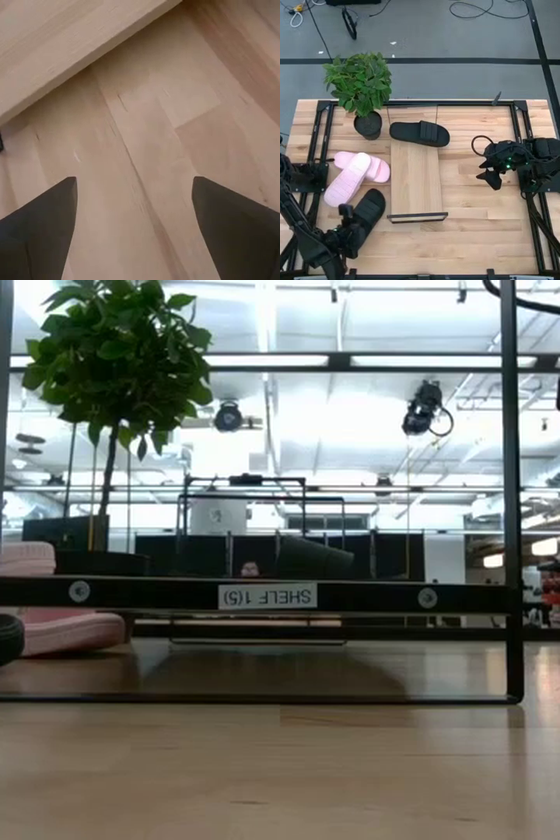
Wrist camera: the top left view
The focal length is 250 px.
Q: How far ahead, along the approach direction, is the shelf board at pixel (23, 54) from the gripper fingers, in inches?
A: Around 6.9in forward.
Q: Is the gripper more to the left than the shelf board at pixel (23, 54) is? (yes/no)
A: no
